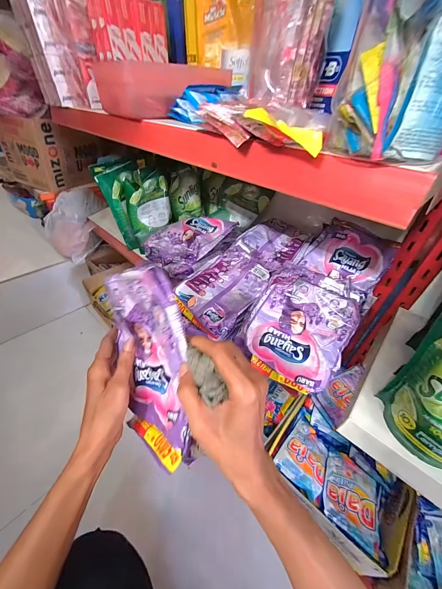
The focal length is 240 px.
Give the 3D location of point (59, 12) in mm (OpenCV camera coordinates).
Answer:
(-308, -536, 459)

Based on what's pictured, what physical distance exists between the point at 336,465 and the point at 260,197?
626 millimetres

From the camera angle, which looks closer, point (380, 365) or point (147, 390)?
point (147, 390)

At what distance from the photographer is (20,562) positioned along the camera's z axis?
196 mm

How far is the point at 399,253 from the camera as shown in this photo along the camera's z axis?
1.539 ft

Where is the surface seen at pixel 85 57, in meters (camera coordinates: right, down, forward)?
(-0.273, -0.476, 0.484)

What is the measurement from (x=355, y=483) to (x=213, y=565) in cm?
58.3

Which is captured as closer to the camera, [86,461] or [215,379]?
[215,379]

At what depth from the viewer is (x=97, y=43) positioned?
0.461 metres

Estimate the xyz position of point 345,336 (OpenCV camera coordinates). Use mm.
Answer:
(185, 63, 364)

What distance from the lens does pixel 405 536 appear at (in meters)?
0.405

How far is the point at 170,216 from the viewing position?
25.11 inches

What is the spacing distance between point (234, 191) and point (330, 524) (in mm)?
692

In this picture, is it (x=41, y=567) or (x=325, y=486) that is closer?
(x=41, y=567)

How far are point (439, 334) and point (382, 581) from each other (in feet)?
1.490

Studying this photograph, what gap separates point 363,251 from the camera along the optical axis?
460 millimetres

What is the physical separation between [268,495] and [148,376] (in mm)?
166

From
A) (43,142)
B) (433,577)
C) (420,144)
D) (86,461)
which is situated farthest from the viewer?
(43,142)

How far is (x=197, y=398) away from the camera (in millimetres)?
198

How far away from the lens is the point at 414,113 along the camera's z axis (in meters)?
0.170

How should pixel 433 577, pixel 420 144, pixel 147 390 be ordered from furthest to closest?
pixel 433 577 → pixel 147 390 → pixel 420 144

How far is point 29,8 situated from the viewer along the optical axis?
1.592 ft

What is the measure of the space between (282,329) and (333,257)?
21.5cm
